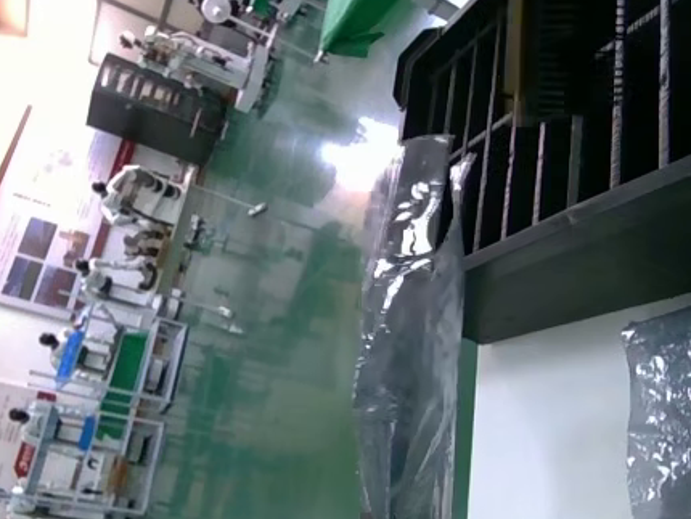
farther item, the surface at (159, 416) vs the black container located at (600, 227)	surface at (159, 416)
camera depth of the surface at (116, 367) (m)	6.11
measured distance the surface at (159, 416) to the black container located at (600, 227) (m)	6.40
